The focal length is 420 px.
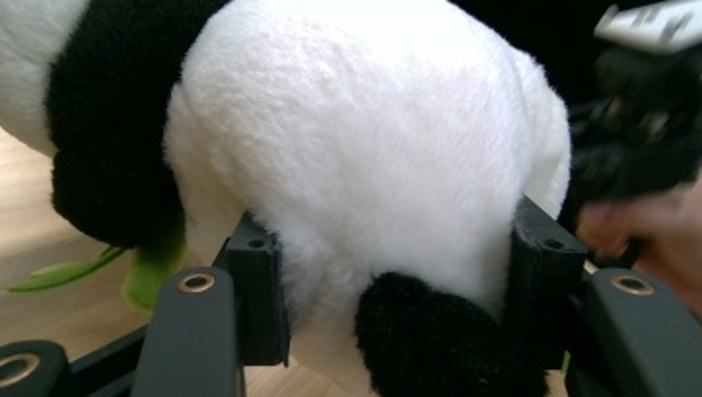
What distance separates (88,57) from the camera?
118mm

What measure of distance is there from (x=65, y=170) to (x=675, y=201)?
296mm

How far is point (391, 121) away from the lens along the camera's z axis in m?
0.08

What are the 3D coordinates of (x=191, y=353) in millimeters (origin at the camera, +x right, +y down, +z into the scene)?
(-21, 21, 55)

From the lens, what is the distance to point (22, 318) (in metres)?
0.18

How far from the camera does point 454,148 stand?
81mm

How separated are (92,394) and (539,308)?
76 millimetres

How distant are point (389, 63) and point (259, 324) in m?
0.06

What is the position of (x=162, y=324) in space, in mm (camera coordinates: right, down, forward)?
(-28, 18, 60)

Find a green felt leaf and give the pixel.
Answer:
(148, 269)

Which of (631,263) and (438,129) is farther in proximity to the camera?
(631,263)

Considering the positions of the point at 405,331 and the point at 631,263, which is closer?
the point at 405,331

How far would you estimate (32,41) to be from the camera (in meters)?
0.12

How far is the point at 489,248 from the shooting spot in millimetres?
84

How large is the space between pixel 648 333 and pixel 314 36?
0.07m

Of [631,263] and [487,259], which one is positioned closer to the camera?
[487,259]

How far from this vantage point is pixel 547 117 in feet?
0.34

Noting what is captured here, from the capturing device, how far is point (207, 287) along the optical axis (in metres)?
0.07
